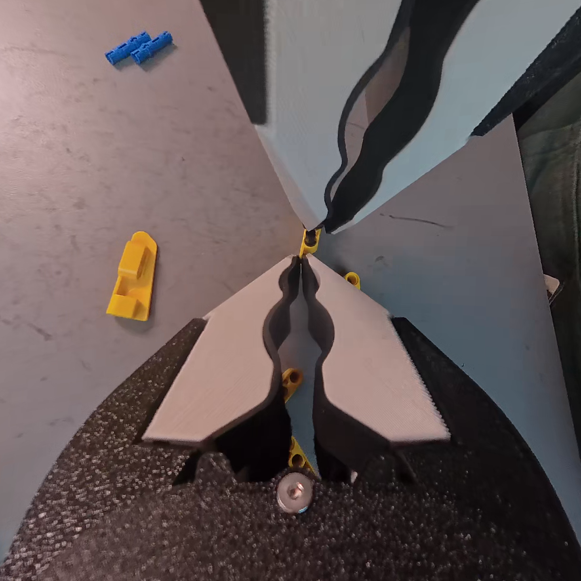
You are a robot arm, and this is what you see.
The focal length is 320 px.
Input: At what distance from the camera does the grey table at 46,157 appear (cm)? Round it. Answer in a sentence.
Output: The distance between the lens and the grey table at 46,157 is 14 cm.
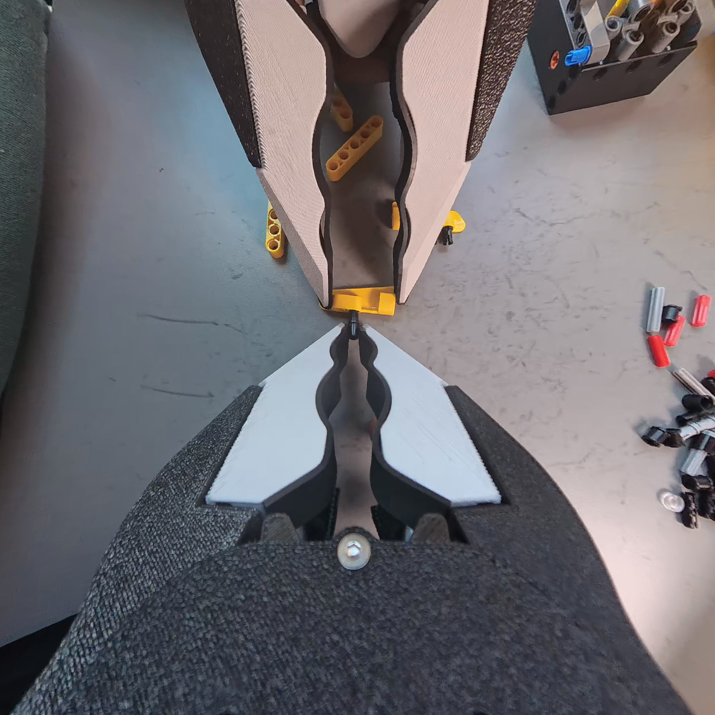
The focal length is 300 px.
Input: At what distance from the camera does the point at 694,41 appear (cm)? Round it. Answer in a sentence.
Output: The distance between the lens and the point at 694,41 is 14 cm.
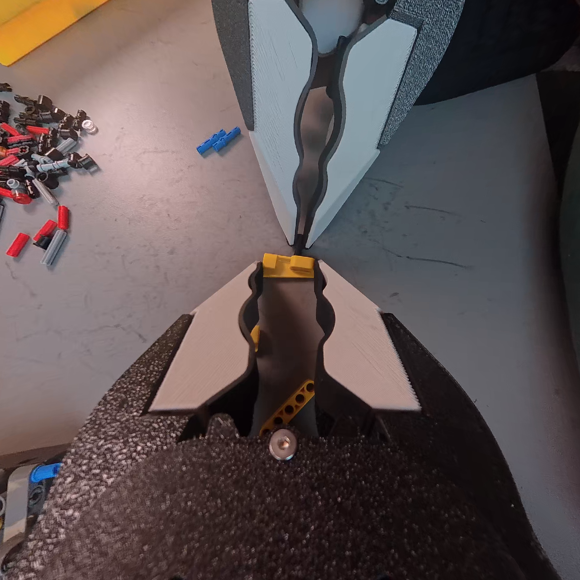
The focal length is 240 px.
Input: At what distance from the camera does the pin at 299,243 appear (cm)? Round it. Answer in a sentence.
Output: The distance between the lens and the pin at 299,243 is 16 cm.
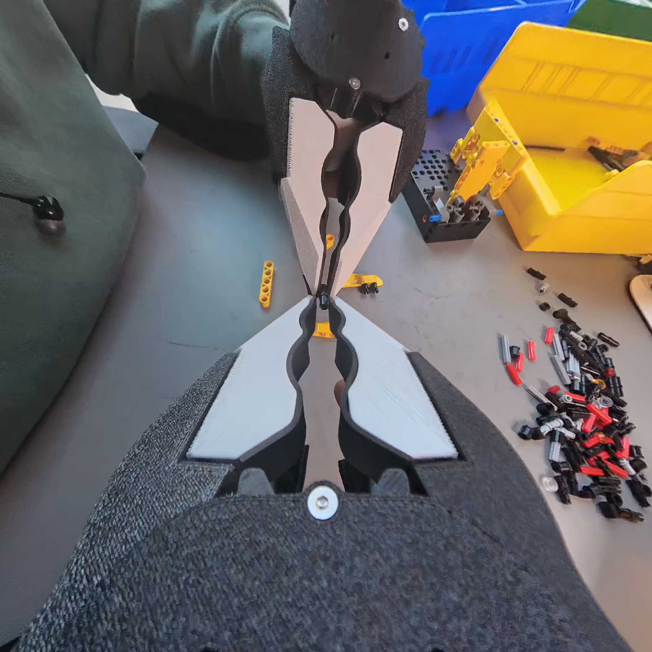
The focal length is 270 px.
Input: At what distance from the camera does the point at 186,439 appear (cm)? Round it. Answer in a sentence.
Output: The distance between the lens and the point at 186,439 is 7 cm.
